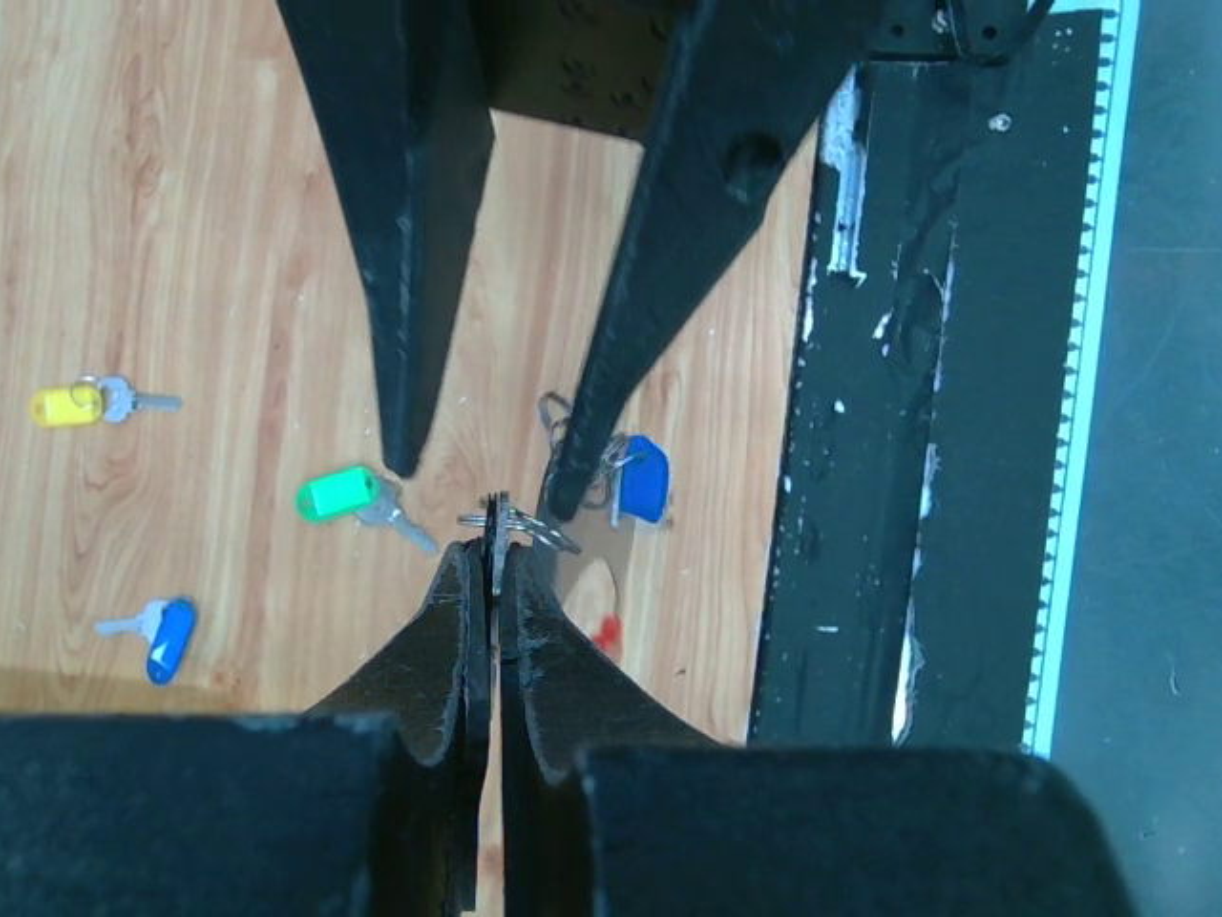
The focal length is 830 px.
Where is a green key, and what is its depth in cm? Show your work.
Pixel: (342, 491)
Opposite edges: (296, 507), (379, 481)
Apparent size = sqrt((379 - 296)^2 + (507 - 481)^2) = 87 px
Actual size ≈ 4.8 cm
Depth = focal length * actual size / apparent size = 830 * 4.8 / 87 = 45.8 cm
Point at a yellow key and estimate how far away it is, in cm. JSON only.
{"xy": [67, 405], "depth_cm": 46.8}
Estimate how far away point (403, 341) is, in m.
0.147
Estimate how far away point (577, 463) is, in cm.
15.3
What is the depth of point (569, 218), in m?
0.423
